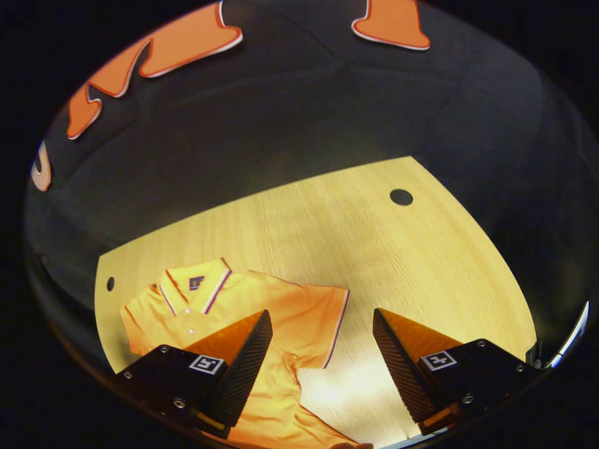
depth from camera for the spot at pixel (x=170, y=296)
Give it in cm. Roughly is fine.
Somewhere near 32 cm.
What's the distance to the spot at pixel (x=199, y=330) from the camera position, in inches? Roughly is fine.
Its depth is about 11 in.
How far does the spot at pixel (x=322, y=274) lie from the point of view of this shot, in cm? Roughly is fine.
Close to 32 cm.
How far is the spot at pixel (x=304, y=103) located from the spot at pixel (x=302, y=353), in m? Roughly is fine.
0.45 m or so.
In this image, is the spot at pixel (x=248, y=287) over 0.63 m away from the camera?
nope
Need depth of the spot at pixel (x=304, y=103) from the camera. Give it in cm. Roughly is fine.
28 cm, roughly.
